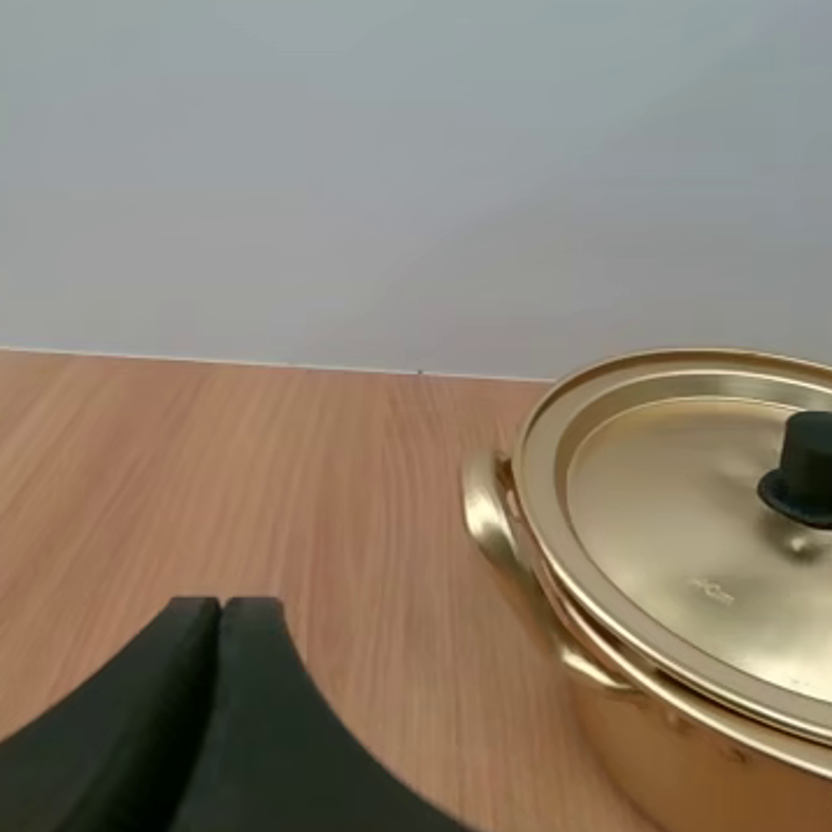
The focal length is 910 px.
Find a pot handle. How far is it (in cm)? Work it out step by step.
Location: (484, 475)
Opposite edges: (467, 458), (596, 689)
Size in the image = √((596 - 467)² + (689 - 458)²) = 265 px
Actual size ≈ 7.2 cm
Depth = focal length × actual size / size in the image = 910 × 7.2 / 265 = 24.7 cm
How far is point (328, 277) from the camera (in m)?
0.474
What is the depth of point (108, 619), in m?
0.327
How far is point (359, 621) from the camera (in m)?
0.325
